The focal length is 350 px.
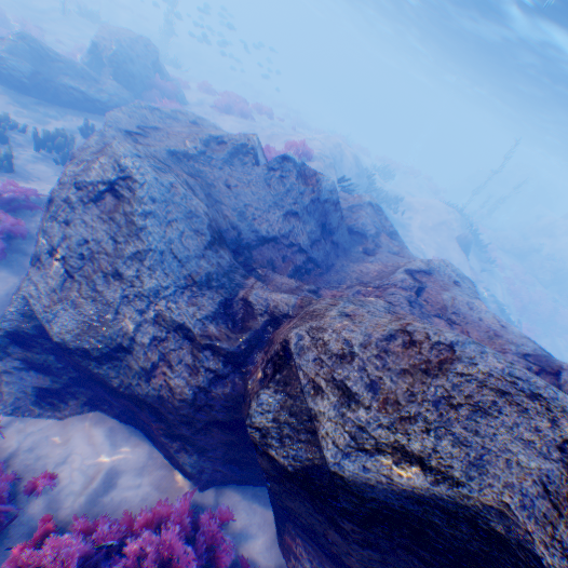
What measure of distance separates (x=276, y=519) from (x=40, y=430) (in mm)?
3843

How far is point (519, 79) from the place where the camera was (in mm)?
27088

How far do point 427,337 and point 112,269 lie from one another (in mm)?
4650

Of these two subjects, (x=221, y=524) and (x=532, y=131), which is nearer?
(x=221, y=524)

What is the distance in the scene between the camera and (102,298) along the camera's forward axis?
534 cm

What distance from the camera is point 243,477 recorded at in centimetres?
524

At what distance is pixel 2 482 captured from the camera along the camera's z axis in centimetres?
423

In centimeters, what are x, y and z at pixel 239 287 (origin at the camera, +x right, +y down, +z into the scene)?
(-71, 8, 562)

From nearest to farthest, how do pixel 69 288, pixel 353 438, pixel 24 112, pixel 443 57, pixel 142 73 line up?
pixel 353 438 → pixel 69 288 → pixel 24 112 → pixel 142 73 → pixel 443 57

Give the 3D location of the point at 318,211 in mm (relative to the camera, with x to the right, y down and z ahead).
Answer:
(852, -1752, 8531)

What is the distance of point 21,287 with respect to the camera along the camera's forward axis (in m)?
5.99

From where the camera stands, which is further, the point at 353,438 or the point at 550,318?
the point at 550,318

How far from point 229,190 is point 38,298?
13.7ft

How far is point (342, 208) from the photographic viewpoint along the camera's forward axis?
10.2 metres

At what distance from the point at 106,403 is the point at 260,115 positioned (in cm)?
2296

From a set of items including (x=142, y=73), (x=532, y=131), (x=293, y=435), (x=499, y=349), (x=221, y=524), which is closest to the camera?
(x=293, y=435)

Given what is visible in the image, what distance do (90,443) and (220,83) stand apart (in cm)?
4537

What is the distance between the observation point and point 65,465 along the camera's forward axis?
193 inches

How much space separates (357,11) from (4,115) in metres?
45.9

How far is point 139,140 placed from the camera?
7975mm

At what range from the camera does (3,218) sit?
7.56 meters

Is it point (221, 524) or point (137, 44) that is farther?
point (137, 44)

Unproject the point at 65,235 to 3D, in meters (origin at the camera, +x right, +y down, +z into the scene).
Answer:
(-3.53, -0.76, 5.85)
